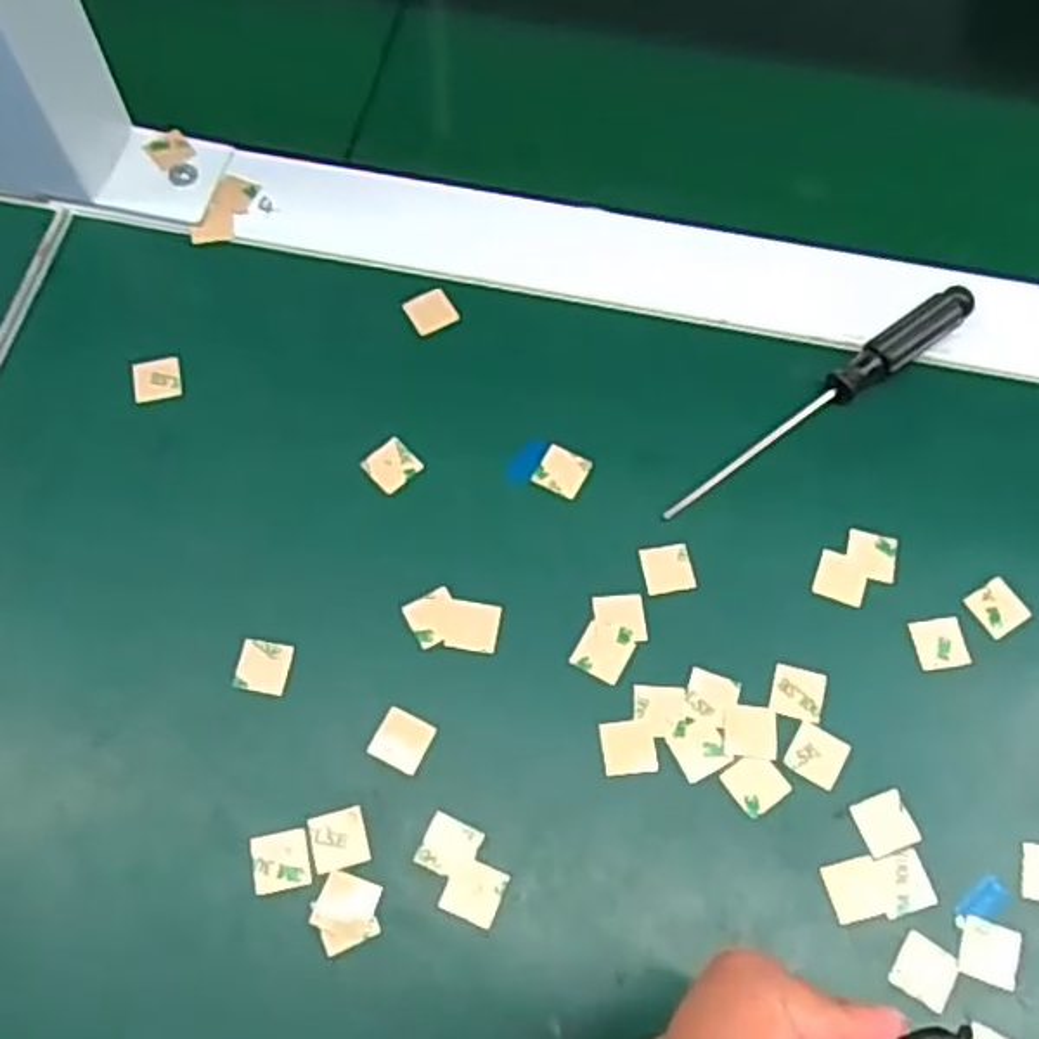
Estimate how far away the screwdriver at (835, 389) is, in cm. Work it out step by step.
Edges: (663, 514), (972, 295)
True span across the line of sight ≈ 12.5 cm
Span in the image = √((972 − 663)² + (514 − 295)²) = 379 px
Focal length ≈ 1020 px
Depth = focal length × true span / span in the image = 1020 × 12.5 / 379 = 33.6 cm
